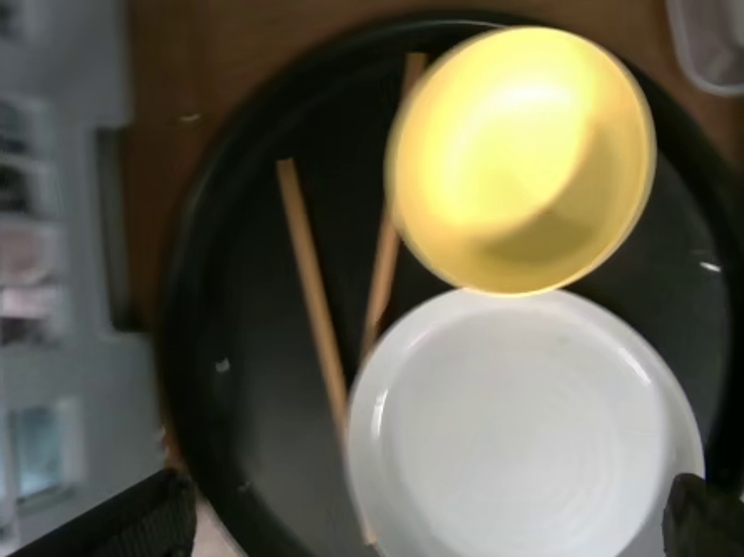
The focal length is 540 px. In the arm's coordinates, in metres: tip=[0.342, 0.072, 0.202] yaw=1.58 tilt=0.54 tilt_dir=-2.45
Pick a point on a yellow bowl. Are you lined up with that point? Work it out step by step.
Yellow bowl: pixel (522, 148)
Where the gripper would land: (564, 361)
Error right in the picture ≈ -0.023 m
Error up in the picture ≈ 0.112 m
Picture right, in the arm's axes = (cos(yaw), sin(yaw)) = (cos(1.58), sin(1.58)) = (-0.009, 1.000)
Picture up, in the arm's axes = (-sin(yaw), cos(yaw)) = (-1.000, -0.009)
Move = error right × picture right + error up × picture up = -0.023 × (-0.009, 1.000) + 0.112 × (-1.000, -0.009) = (-0.112, -0.024) m
New position = tip + move = (0.342, 0.072) + (-0.112, -0.024) = (0.230, 0.048) m
Distance to move = √((-0.112)² + (-0.024)²) = 0.115 m
Lined up (within 0.02 m)? 0.115 ≥ 0.02, so no
